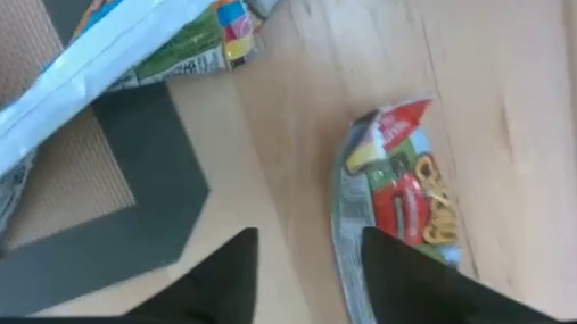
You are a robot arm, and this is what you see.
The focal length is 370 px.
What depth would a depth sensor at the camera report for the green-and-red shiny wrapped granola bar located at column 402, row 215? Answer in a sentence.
In this image, the depth of the green-and-red shiny wrapped granola bar located at column 402, row 215 is roughly 10.8cm.
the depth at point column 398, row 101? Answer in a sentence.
Point column 398, row 101 is at a depth of 13.0cm.
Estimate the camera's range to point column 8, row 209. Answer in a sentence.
Seen from the camera, point column 8, row 209 lies at a depth of 11.5cm.
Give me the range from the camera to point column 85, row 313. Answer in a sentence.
Along the camera's viewing axis, point column 85, row 313 is 13.1cm out.
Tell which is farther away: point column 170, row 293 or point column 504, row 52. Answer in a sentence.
In this photo, of point column 170, row 293 and point column 504, row 52, the more distant one is point column 504, row 52.
